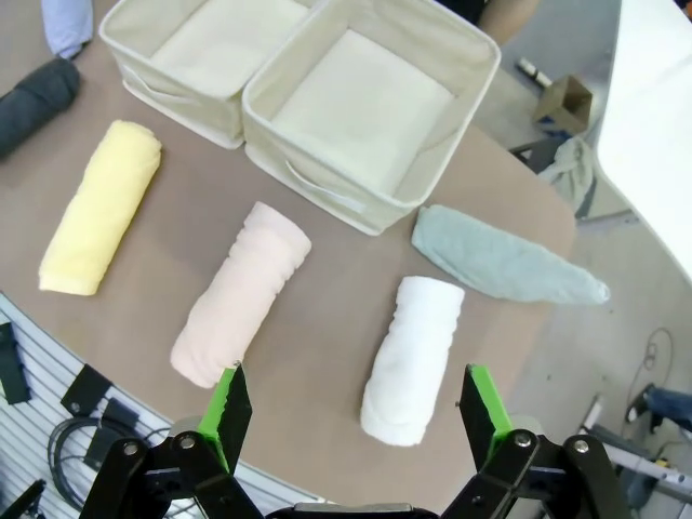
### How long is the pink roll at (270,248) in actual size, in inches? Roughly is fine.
It comes to about 8 inches.

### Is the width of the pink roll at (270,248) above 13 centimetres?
Nope

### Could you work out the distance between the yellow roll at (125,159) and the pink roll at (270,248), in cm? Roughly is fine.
Somewhere around 21 centimetres.

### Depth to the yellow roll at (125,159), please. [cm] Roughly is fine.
40 centimetres or so.

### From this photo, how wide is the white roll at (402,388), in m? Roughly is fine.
I'd say 0.08 metres.

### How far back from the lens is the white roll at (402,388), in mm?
449 millimetres, roughly.

